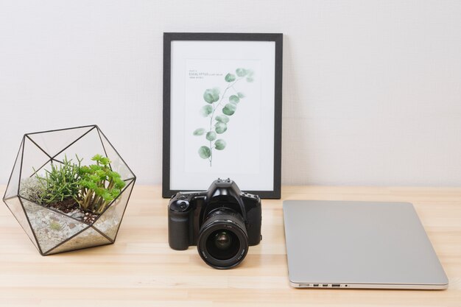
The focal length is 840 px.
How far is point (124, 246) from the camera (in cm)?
142.4
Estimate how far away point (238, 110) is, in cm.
164.5
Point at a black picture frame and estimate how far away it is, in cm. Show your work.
Pixel: (168, 101)
Opposite edges: (210, 34), (244, 190)
Apparent size = sqrt((244 - 210)**2 + (190 - 34)**2) = 160 px
Physical size ~ 31.0 cm
Distance from the camera = focal length * physical size / apparent size = 840 * 31.0 / 160 = 162.8 cm
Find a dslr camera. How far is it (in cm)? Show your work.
Pixel: (216, 223)
Opposite edges: (168, 220), (260, 226)
Apparent size = sqrt((260 - 168)**2 + (226 - 220)**2) = 92 px
Physical size ~ 15.2 cm
Distance from the camera = focal length * physical size / apparent size = 840 * 15.2 / 92 = 138.8 cm
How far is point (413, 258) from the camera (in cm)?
135.7
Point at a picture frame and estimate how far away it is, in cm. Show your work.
Pixel: (222, 112)
Opposite edges: (221, 34), (222, 178)
Apparent size = sqrt((222 - 221)**2 + (178 - 34)**2) = 144 px
Physical size ~ 28.2 cm
Distance from the camera = focal length * physical size / apparent size = 840 * 28.2 / 144 = 164.5 cm
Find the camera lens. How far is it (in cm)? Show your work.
Pixel: (223, 239)
Opposite edges: (219, 268), (226, 209)
Apparent size = sqrt((226 - 219)**2 + (268 - 209)**2) = 59 px
Physical size ~ 9.5 cm
Distance from the camera = focal length * physical size / apparent size = 840 * 9.5 / 59 = 135.3 cm
